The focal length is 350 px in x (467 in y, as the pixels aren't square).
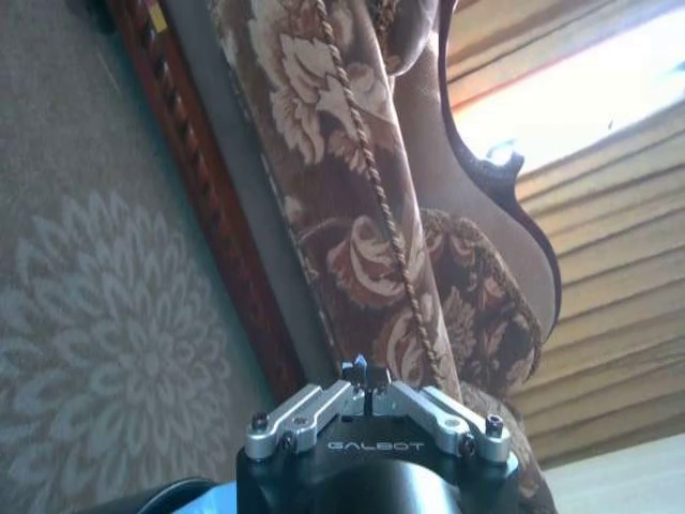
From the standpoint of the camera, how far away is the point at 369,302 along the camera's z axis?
1.986 feet

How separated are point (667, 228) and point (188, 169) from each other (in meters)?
2.773

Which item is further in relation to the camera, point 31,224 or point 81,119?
point 81,119

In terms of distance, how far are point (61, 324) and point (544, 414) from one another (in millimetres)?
3092

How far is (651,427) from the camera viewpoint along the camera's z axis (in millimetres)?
2592

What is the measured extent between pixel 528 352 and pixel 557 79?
3.780 ft

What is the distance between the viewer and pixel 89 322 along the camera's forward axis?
18.85 inches

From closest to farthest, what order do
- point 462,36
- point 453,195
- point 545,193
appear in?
point 453,195, point 462,36, point 545,193

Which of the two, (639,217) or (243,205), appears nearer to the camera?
(243,205)

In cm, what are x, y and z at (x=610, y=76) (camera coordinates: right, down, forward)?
(141.4, -74.7, 185.6)

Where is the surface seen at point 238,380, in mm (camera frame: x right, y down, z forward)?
(-251, 204, 797)

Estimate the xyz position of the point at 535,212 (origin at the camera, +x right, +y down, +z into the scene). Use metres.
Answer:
(1.180, -0.232, 2.173)

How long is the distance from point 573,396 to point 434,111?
2.212 m

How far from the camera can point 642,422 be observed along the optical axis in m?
2.589

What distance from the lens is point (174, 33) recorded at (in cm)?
55.4

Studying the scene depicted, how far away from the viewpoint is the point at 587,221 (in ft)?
7.158

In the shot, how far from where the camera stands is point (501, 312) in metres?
1.400

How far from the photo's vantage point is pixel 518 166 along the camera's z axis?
5.037 ft

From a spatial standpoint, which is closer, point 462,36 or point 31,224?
point 31,224

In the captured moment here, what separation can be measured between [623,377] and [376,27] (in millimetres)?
2908

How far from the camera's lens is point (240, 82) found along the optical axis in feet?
1.649

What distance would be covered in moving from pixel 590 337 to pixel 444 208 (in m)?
1.748

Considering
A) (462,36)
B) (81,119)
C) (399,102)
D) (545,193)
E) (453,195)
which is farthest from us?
(545,193)
